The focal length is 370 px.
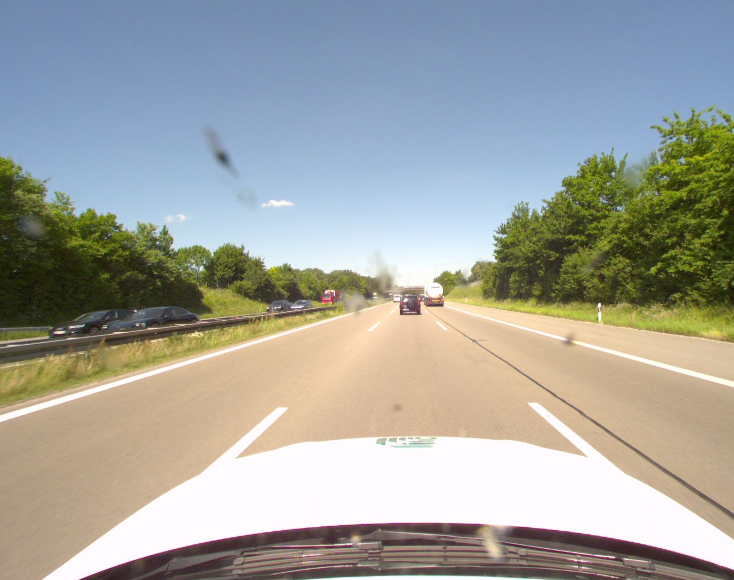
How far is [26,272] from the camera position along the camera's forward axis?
32.8 m

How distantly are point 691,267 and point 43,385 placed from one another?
23.2 metres

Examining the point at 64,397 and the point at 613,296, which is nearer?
the point at 64,397

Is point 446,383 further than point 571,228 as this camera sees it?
No

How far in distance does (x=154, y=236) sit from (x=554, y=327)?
47550 millimetres

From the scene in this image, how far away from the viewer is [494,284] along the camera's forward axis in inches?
2441

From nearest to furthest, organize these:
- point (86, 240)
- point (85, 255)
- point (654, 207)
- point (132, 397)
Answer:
1. point (132, 397)
2. point (654, 207)
3. point (85, 255)
4. point (86, 240)

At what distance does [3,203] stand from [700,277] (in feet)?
145

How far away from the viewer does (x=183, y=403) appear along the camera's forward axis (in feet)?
18.9

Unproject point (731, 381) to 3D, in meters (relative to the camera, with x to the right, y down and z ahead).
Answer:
(6.14, 1.53, 5.72)

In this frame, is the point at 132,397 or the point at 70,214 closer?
the point at 132,397

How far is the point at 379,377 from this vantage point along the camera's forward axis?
23.2 feet

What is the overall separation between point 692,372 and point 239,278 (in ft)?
261

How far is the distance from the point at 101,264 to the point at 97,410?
151ft

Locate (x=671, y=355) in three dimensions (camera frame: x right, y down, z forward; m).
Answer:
(7.33, 1.55, 8.29)

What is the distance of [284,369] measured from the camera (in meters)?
8.24

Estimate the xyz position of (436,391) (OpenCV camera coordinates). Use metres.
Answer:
(1.13, 1.59, 5.87)

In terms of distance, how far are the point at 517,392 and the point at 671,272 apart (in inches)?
789

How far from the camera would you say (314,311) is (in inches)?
1169

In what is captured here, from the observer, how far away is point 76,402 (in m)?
6.13

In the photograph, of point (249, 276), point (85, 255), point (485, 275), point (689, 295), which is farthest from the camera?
point (249, 276)

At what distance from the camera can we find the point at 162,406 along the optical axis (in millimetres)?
5712

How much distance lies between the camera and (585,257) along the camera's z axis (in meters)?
27.9
